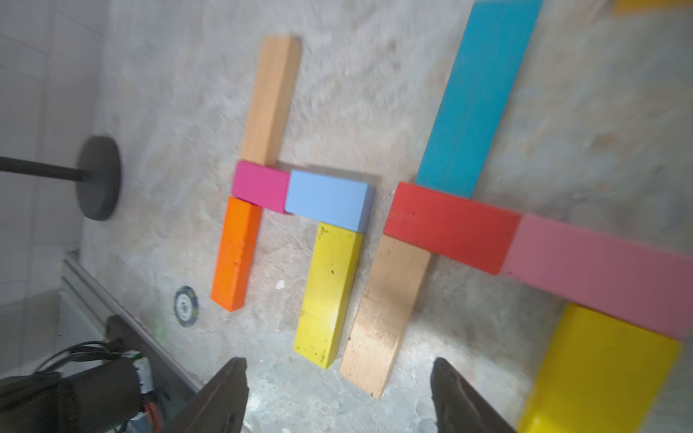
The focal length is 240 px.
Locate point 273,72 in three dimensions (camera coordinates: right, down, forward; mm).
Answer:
(-47, -110, 184)

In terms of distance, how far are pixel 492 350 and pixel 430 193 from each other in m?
0.09

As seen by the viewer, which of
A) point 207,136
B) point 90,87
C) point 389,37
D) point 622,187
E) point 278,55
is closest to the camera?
point 622,187

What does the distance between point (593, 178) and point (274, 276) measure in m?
0.20

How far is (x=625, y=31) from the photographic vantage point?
106mm

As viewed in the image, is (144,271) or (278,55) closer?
(278,55)

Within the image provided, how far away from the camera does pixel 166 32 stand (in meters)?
0.28

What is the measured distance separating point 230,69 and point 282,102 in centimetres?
8.7

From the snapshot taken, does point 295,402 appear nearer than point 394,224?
No

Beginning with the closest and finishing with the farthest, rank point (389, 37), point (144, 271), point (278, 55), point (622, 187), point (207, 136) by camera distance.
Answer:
point (622, 187)
point (389, 37)
point (278, 55)
point (207, 136)
point (144, 271)

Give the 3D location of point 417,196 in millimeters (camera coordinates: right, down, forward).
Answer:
(45, -16, 132)

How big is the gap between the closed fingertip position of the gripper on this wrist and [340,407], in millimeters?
103

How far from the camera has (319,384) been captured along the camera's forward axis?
181 millimetres

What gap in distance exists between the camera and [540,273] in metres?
0.11

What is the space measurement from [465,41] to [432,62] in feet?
0.07

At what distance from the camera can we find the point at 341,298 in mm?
158

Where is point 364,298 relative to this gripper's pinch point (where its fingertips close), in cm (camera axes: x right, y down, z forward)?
(1.7, -1.1, 5.4)

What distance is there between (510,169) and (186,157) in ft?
0.95

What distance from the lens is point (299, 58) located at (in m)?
0.19

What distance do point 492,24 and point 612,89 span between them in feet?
0.19

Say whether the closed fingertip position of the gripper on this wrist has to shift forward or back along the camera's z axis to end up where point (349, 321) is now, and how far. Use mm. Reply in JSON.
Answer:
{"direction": "forward", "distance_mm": 74}

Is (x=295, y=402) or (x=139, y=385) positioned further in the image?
(x=139, y=385)

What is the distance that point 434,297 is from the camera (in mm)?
143

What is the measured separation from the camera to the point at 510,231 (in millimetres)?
113

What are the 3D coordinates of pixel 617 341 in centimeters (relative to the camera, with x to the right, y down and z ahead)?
(11.4, 4.2, 9.8)

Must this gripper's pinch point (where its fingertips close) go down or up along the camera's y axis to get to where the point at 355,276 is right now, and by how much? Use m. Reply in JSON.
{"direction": "up", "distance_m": 0.020}

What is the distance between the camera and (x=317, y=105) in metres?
0.18
